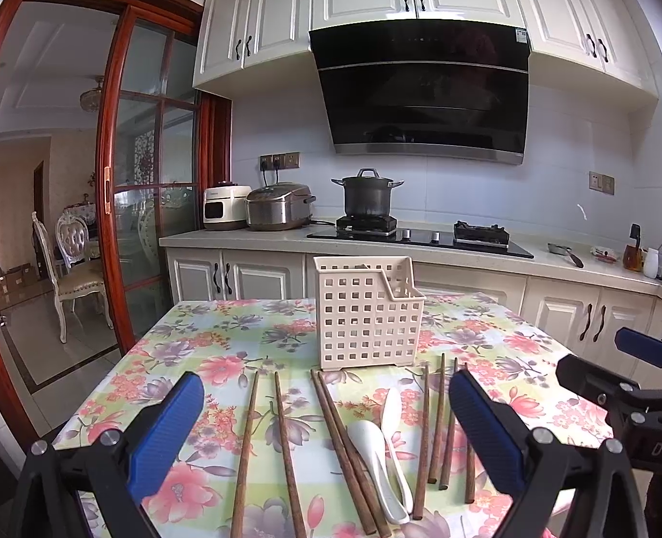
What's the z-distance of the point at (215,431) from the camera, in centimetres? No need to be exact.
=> Approximately 28 centimetres.
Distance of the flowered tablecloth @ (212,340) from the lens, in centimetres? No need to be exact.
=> It's 49 centimetres away.
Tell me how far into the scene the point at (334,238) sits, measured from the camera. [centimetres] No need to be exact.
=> Maybe 107 centimetres.
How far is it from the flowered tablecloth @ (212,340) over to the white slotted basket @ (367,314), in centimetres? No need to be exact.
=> Roughly 28 centimetres in a straight line.
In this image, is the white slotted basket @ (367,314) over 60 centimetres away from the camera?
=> No.
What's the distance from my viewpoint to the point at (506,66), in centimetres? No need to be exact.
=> 84 centimetres, roughly.
